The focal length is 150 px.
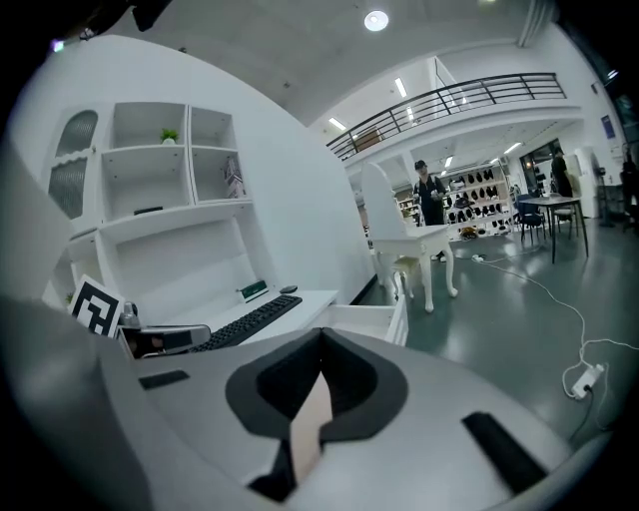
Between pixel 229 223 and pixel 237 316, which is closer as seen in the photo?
pixel 237 316

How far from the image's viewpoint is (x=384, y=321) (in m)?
0.461

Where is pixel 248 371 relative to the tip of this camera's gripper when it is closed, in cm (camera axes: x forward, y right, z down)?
(-5.7, -2.4, -0.5)

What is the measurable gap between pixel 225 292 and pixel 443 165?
5.596m

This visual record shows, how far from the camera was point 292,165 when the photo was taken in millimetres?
1120

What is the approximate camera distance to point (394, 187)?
4208mm

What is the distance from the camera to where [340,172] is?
2112 mm

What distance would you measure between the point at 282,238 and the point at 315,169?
38.89 inches

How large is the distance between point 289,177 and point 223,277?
84.8cm

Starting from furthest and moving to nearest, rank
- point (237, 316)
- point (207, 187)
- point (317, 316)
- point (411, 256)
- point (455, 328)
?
point (411, 256)
point (455, 328)
point (207, 187)
point (237, 316)
point (317, 316)

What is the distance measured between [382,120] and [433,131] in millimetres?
1387

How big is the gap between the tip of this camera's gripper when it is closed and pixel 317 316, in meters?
0.432

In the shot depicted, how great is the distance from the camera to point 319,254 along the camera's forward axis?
136.2cm

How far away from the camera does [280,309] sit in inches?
20.21

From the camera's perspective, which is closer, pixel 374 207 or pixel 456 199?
pixel 374 207

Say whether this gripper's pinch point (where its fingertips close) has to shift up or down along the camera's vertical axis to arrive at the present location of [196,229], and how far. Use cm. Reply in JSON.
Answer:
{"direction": "up", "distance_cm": 20.4}

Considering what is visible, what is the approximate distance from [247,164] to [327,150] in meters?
1.554

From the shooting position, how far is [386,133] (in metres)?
3.227

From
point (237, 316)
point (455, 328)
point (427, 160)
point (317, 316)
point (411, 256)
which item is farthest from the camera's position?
point (427, 160)

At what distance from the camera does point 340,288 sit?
5.184ft

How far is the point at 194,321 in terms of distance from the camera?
23.23 inches

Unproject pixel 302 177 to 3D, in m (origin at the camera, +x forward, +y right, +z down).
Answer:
(1.214, -0.187, -0.678)

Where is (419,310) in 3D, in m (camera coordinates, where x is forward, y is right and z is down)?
(1.287, 0.944, 0.546)

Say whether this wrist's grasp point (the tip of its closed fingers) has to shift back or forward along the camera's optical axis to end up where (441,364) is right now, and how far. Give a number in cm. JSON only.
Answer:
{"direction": "back", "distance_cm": 5.8}

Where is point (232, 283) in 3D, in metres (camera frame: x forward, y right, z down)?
(0.832, -0.560, 0.175)

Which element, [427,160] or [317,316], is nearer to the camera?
[317,316]

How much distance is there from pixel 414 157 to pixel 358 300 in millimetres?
3921
